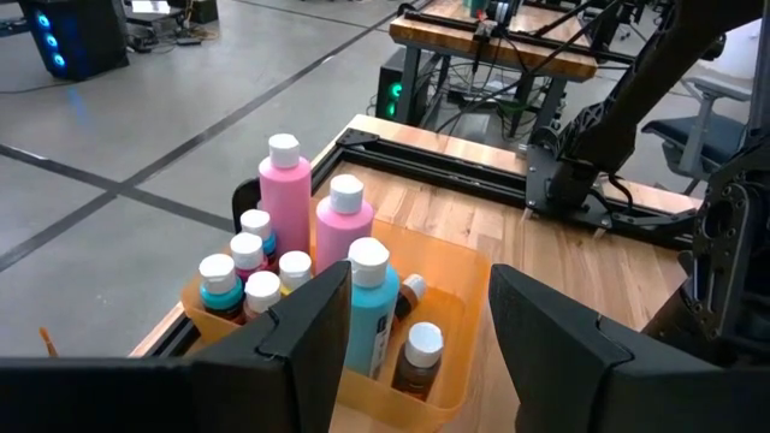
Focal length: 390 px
[request] Starting from the current fingertip position, how should the arm move in the gripper frame to reach the orange tray located at column 451, row 318 (cm)? Roughly is fine.
[reply] right 6 cm, then down 19 cm, then forward 27 cm
[request] What's the remaining forward stroke to the tray stand paint bottles located at column 295, row 199 (cm)? Roughly is fine.
[reply] ~26 cm
[request] lateral offset of the tray stand paint bottles located at column 295, row 199 from the gripper fingers (cm)? Roughly is fine.
[reply] left 10 cm
